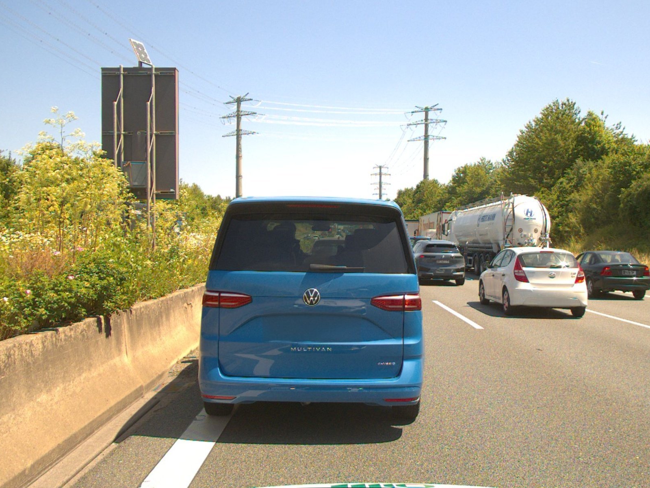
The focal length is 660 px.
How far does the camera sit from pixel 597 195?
174 feet

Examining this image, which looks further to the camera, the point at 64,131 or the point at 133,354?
the point at 133,354

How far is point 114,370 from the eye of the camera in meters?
6.37

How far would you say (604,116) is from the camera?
6687 centimetres

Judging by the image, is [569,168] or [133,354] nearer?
[133,354]

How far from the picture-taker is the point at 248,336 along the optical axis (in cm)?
502

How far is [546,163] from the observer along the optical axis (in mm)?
63693

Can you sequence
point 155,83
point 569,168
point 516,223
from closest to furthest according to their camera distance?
1. point 155,83
2. point 516,223
3. point 569,168

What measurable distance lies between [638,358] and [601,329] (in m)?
3.14

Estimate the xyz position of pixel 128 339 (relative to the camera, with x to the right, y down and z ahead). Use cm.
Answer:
(-201, 93, 678)

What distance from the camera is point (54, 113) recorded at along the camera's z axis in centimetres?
612

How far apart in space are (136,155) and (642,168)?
43513mm

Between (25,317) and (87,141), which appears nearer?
(25,317)

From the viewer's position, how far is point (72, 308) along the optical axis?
5906mm

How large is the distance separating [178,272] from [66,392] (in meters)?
4.22

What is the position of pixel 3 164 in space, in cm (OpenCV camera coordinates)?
(-2633, -619, 5472)

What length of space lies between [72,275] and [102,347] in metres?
0.82

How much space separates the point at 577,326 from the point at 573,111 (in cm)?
5823

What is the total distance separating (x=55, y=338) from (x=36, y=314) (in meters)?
0.23

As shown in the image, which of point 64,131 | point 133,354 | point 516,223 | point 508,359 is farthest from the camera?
point 516,223

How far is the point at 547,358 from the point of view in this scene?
882 cm

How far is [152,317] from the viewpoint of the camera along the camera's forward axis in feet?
25.1

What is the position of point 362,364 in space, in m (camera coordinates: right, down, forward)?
(0.29, 0.87, 4.96)
